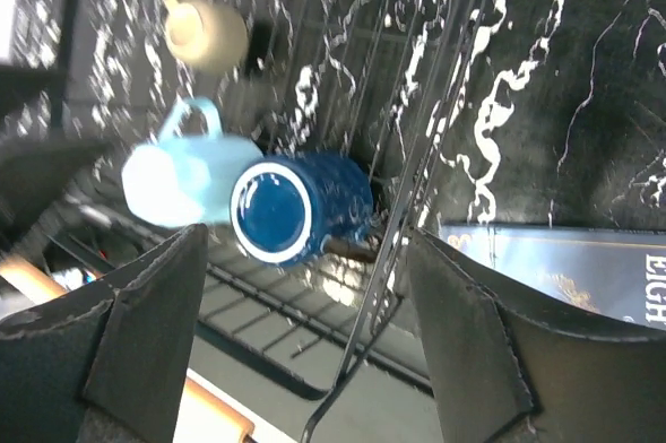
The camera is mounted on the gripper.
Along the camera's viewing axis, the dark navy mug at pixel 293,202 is 31.2 centimeters out.
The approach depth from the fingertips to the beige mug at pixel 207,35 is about 26.0 centimeters.
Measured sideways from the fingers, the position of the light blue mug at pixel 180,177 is 9.5 centimeters left.
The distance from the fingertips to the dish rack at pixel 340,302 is 28.8 centimeters.
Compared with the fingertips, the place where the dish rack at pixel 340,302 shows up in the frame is lower.
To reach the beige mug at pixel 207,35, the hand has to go left.
